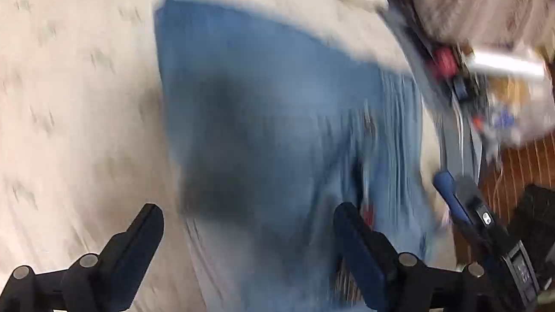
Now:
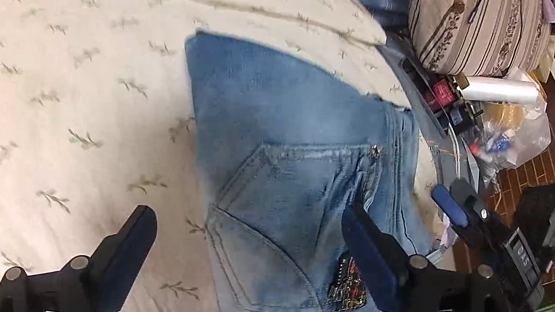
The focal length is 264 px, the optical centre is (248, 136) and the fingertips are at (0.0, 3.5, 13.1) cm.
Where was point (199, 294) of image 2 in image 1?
[176, 286]
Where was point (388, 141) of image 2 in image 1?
[386, 113]
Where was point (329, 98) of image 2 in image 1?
[320, 63]
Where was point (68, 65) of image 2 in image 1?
[33, 44]
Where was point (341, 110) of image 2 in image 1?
[335, 77]
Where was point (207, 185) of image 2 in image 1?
[180, 168]
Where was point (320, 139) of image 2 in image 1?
[309, 113]
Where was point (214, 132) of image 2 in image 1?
[185, 109]
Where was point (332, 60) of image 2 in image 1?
[325, 23]
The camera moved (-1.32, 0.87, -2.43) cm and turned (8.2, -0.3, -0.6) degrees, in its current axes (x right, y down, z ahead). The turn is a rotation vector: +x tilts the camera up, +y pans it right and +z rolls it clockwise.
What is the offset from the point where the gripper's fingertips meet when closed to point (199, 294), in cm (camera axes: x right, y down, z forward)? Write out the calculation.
In image 1: (176, 286)
Lens distortion: significant, but it mostly cancels in the depth
Without the rotation = (176, 286) rotated by (-8.2, 0.3, 0.6) degrees = (168, 340)
Parallax in y = 340 - 294 = 46 px
Pixels from centre = 340 - 136 = 204 px
Depth = (focal length * move down - pixels from centre * move ahead) / parallax = (264 * 0.87 - 204 * (-2.43)) / 46 = (229.68 - (-495.72)) / 46 = 725.4 / 46 = 15.8 cm
Right of the camera: about -3.4 cm
Down from the camera: about 11.0 cm
Offset = (right, down, depth) - fingertips = (-3.4, 11.0, 15.8) - (0.0, 3.5, 13.1) = (-3.4, 7.5, 2.7) cm
Is that point where the fingertips would close? no
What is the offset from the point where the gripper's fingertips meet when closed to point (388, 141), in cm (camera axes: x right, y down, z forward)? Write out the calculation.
In image 1: (386, 113)
Lens distortion: too large to triangulate
Estimated depth: about 19.9 cm
Right of the camera: about 11.7 cm
Down from the camera: about 0.4 cm
Offset = (right, down, depth) - fingertips = (11.7, 0.4, 19.9) - (0.0, 3.5, 13.1) = (11.7, -3.1, 6.8) cm
Is that point where the fingertips would close? no
